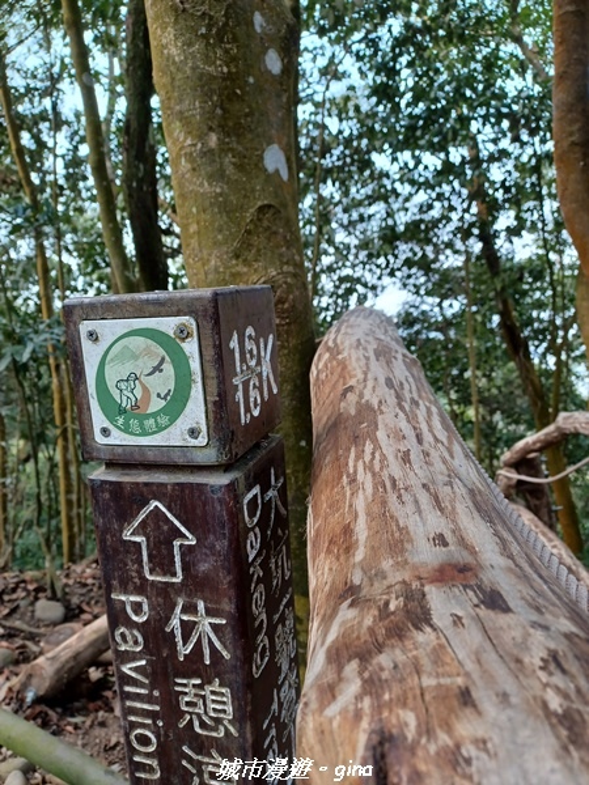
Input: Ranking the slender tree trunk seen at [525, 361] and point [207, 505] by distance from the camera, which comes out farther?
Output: The slender tree trunk seen at [525, 361] lies farther out.
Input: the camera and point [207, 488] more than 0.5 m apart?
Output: Yes
